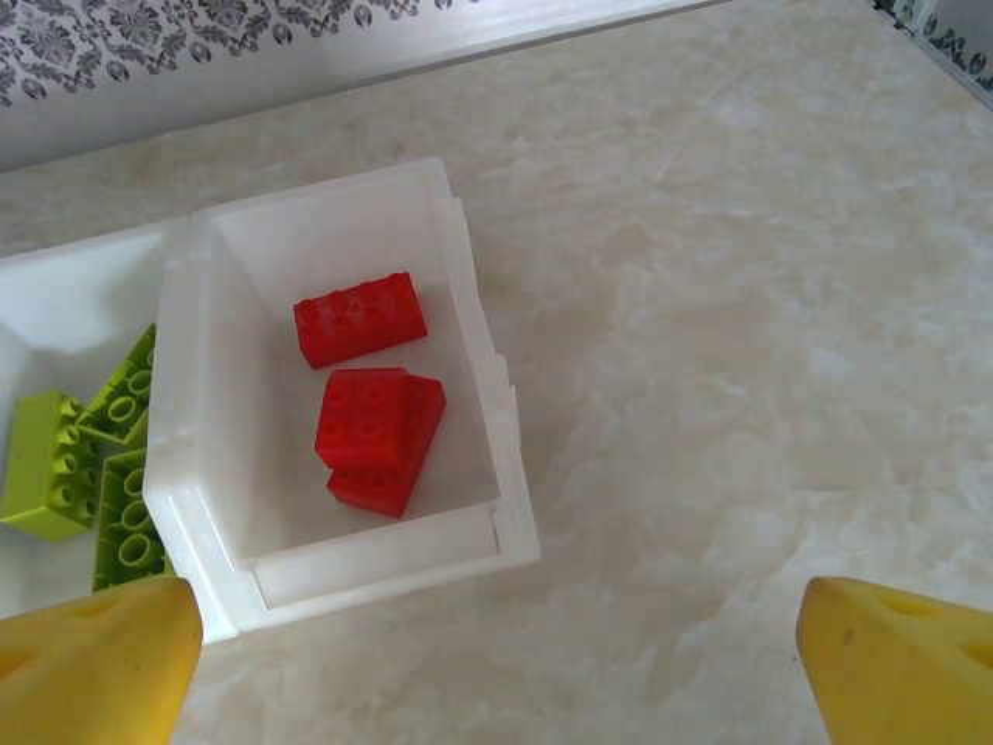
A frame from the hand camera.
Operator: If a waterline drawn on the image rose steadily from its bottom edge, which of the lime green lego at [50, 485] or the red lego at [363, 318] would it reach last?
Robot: the red lego
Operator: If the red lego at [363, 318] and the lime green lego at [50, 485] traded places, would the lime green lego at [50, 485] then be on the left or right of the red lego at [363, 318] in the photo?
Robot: right
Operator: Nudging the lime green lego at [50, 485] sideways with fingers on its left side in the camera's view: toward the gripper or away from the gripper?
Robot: toward the gripper
